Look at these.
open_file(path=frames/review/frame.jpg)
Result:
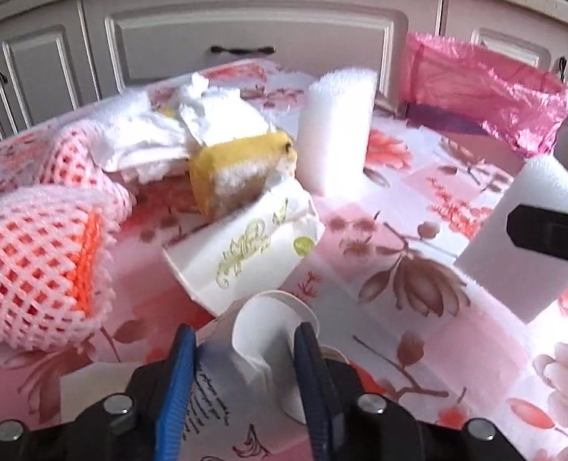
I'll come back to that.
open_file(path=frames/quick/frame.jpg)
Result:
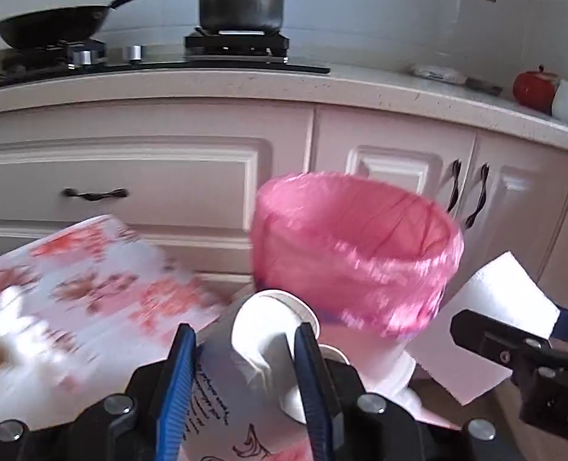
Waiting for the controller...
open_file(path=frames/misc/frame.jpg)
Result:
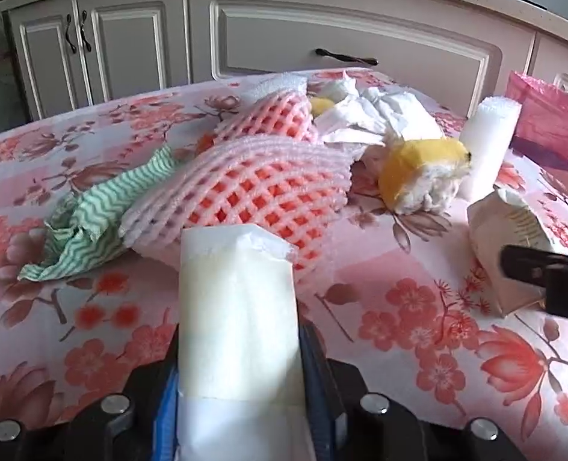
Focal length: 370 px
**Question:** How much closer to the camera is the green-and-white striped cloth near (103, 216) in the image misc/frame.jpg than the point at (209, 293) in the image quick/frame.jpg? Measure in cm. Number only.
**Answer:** 19.4

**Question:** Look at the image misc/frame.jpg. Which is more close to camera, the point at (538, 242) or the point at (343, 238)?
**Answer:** point at (538, 242)

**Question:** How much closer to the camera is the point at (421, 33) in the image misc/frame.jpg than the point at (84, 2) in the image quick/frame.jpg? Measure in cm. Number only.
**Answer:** 25.2

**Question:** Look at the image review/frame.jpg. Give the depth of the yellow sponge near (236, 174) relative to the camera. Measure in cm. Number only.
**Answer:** 21.0

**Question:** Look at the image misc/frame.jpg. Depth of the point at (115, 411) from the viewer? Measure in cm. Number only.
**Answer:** 6.7

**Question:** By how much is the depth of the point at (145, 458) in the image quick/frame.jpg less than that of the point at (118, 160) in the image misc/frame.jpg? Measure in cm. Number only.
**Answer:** 24.8

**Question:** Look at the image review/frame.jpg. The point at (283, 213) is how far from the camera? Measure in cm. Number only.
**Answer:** 20.2

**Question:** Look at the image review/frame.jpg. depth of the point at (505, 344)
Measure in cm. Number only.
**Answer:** 18.1

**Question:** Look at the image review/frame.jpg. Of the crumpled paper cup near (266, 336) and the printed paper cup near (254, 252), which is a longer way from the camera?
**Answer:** printed paper cup

